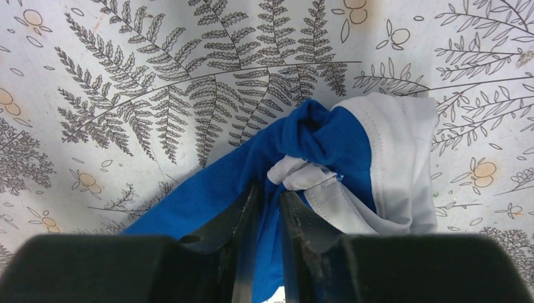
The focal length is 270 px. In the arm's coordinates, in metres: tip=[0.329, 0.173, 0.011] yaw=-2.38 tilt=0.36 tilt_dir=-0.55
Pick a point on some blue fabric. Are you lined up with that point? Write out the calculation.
Blue fabric: pixel (319, 136)
Going straight down, the gripper lands at: (268, 188)
Gap right in the image ≈ 0.024 m
Gap up in the image ≈ 0.039 m
Image right, in the arm's axes = (cos(yaw), sin(yaw)) = (cos(-2.38), sin(-2.38)) = (-0.724, -0.690)
Image up, in the arm's axes = (-sin(yaw), cos(yaw)) = (0.690, -0.724)
Move = gap right × image right + gap up × image up = 0.024 × (-0.724, -0.690) + 0.039 × (0.690, -0.724) = (0.010, -0.045) m
Goal = tip + move = (0.329, 0.173) + (0.010, -0.045) = (0.339, 0.128) m
Distance to move = √(0.010² + (-0.045)²) = 0.046 m
Lined up (within 0.02 m)? 0.046 ≥ 0.02, so no
